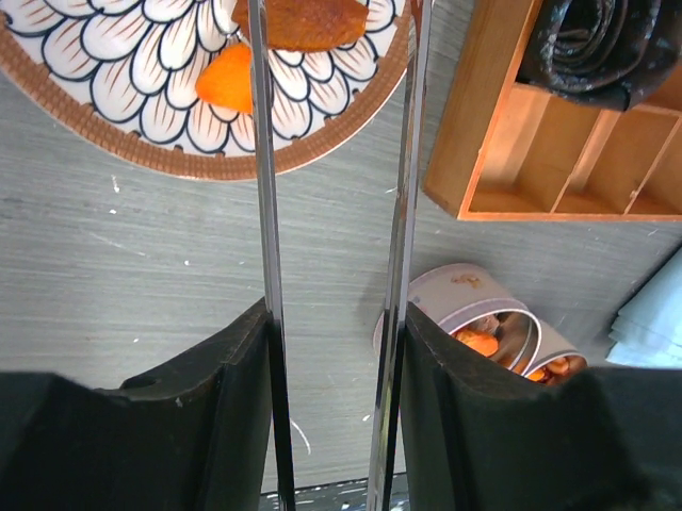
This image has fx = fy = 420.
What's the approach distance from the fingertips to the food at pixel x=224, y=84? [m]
Approx. 0.115 m.

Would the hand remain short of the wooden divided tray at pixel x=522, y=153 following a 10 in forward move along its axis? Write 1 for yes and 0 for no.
0

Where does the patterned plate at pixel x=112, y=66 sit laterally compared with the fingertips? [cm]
Just about 10.7 cm to the left.

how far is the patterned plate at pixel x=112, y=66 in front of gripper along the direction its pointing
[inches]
4.4 in along the approach axis.

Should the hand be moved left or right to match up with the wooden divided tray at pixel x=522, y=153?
right

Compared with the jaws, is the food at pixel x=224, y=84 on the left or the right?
Looks like left.

